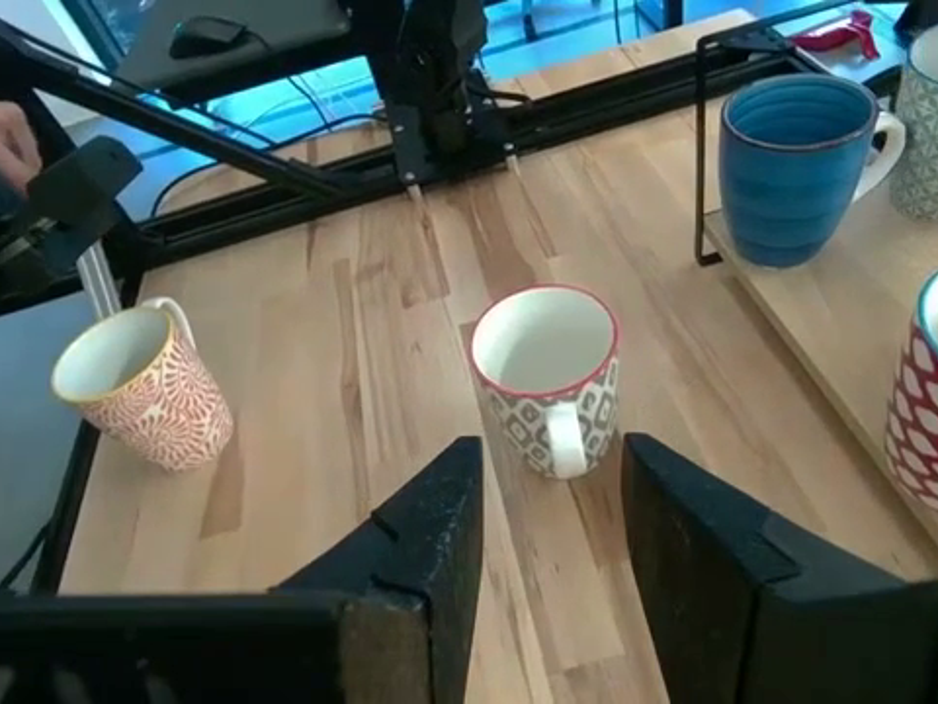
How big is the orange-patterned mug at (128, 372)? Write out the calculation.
Actual span ≈ 12.1 cm
Edges: (104, 319), (173, 470)
Apparent span = sqrt((173 - 104)^2 + (470 - 319)^2) = 166 px
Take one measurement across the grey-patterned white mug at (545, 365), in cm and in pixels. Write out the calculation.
Actual span ≈ 11.6 cm
Edges: (545, 286), (545, 474)
Apparent span = 474 - 286 = 188 px
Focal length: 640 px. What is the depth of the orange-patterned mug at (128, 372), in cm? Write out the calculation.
Depth = focal length * actual span / apparent span = 640 * 12.1 / 166 = 46.7 cm
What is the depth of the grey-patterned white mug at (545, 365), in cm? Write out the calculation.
Depth = focal length * actual span / apparent span = 640 * 11.6 / 188 = 39.5 cm
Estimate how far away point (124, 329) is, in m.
0.456
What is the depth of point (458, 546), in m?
0.073
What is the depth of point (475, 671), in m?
0.348
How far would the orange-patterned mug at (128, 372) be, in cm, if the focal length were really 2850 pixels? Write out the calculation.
Depth = focal length * actual span / apparent span = 2850 * 12.1 / 166 = 207.7 cm
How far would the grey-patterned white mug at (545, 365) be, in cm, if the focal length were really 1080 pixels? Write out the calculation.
Depth = focal length * actual span / apparent span = 1080 * 11.6 / 188 = 66.6 cm
